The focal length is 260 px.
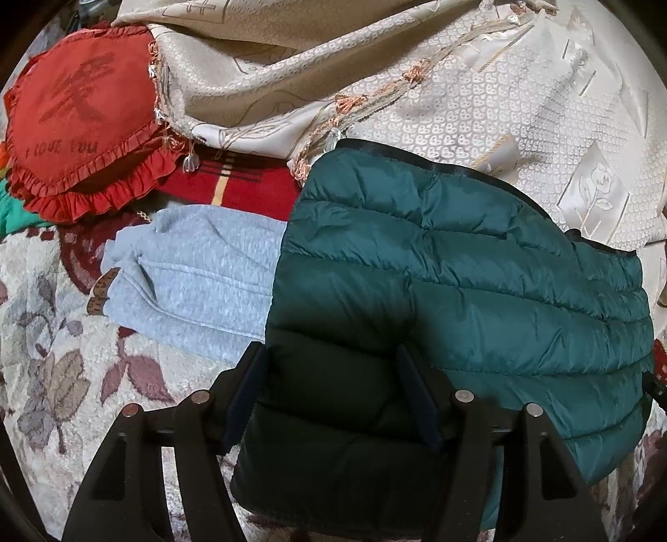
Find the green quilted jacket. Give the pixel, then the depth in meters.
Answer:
[459, 267], 0.127 meters

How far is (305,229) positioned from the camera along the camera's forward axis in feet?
0.470

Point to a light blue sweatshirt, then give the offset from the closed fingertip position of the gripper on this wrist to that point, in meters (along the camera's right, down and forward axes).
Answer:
(200, 275), offset (-0.108, -0.038, 0.059)

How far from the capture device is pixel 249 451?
0.283 ft

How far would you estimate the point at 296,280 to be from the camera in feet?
0.422

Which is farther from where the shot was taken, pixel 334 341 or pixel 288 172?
pixel 288 172

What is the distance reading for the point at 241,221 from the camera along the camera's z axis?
0.790 feet

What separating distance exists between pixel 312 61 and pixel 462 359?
28.7 centimetres

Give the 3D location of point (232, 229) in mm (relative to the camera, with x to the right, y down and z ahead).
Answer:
(-96, -48, 228)

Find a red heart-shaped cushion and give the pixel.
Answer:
(84, 121)

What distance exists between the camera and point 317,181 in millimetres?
154

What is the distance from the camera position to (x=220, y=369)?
163 millimetres

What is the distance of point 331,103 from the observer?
224mm

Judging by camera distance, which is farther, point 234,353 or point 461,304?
point 234,353

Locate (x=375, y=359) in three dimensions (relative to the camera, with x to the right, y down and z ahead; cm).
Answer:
(1.9, 3.7, 11.4)

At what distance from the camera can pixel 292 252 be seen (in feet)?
0.463

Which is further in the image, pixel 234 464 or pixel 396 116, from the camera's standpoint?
pixel 396 116

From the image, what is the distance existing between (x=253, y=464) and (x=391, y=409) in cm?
6.4

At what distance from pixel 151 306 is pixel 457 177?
243 millimetres

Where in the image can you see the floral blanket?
(54,355)

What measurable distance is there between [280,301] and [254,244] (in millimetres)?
108

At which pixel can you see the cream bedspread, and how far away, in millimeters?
(480,104), 187 millimeters
